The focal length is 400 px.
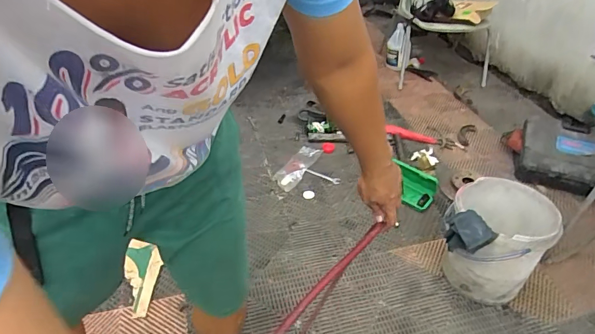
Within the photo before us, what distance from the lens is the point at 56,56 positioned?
0.24m

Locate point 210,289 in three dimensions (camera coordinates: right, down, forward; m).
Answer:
(-0.152, 0.215, 0.698)

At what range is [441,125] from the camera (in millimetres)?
2081

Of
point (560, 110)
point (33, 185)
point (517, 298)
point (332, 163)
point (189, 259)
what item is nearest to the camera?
point (33, 185)

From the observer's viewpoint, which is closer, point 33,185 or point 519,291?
point 33,185

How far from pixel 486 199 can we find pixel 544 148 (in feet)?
1.66

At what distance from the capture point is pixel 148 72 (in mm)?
261

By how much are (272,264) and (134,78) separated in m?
1.22

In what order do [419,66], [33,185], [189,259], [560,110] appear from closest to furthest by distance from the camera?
[33,185], [189,259], [560,110], [419,66]

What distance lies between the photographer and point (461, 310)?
1.27 metres

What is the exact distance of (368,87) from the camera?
53.6 centimetres

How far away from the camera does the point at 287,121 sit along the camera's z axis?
211.5cm

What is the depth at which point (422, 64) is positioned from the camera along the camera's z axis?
2.58 metres

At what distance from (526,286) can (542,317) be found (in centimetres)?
11.2

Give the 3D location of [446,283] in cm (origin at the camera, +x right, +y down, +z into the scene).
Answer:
(50.5, 39.6, 134.8)

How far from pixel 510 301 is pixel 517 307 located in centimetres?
3.2

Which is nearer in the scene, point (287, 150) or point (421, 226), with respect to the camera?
point (421, 226)

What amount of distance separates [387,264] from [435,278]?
0.17 m

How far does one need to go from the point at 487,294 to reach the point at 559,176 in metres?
0.77

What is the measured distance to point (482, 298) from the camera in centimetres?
126.5

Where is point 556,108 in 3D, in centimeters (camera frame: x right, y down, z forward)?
(144.6, -32.9, 222.5)

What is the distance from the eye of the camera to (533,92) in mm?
2410

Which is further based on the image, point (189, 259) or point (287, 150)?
point (287, 150)
